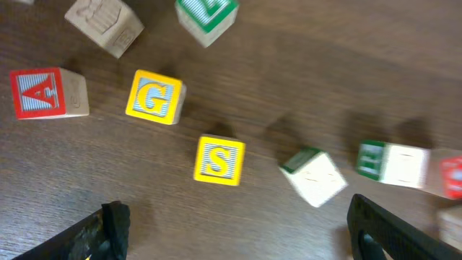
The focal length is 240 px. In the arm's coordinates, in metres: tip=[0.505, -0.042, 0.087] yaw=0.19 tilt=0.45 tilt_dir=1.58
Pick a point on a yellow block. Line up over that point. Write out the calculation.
Yellow block: pixel (220, 150)
Going straight down, the gripper lands at: (221, 178)
Offset right in the picture ~ 0.000 m
Offset up in the picture ~ 0.019 m
Picture right, in the arm's axes = (cos(yaw), sin(yaw)) = (cos(0.19), sin(0.19)) = (0.982, 0.189)
Picture up, in the arm's axes = (-sin(yaw), cos(yaw)) = (-0.189, 0.982)
Move = offset right * picture right + offset up * picture up = 0.000 * (0.982, 0.189) + 0.019 * (-0.189, 0.982) = (-0.004, 0.019) m
New position = tip + move = (0.505, -0.042) + (-0.004, 0.019) = (0.501, -0.023) m
Distance to move = sqrt((-0.004)**2 + 0.019**2) = 0.019 m
Lined up to begin with (within 0.02 m)? 0.019 < 0.02, so yes
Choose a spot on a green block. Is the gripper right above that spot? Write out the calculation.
Green block: pixel (368, 167)
Going straight down, the gripper lands at: (221, 178)
Offset right in the picture ~ 0.121 m
Offset up in the picture ~ 0.004 m
Picture right, in the arm's axes = (cos(yaw), sin(yaw)) = (cos(0.19), sin(0.19)) = (0.982, 0.189)
Picture up, in the arm's axes = (-sin(yaw), cos(yaw)) = (-0.189, 0.982)
Move = offset right * picture right + offset up * picture up = 0.121 * (0.982, 0.189) + 0.004 * (-0.189, 0.982) = (0.118, 0.027) m
New position = tip + move = (0.505, -0.042) + (0.118, 0.027) = (0.623, -0.015) m
Distance to move = sqrt(0.118**2 + 0.027**2) = 0.121 m
Lined up (within 0.02 m)? 0.121 >= 0.02, so no
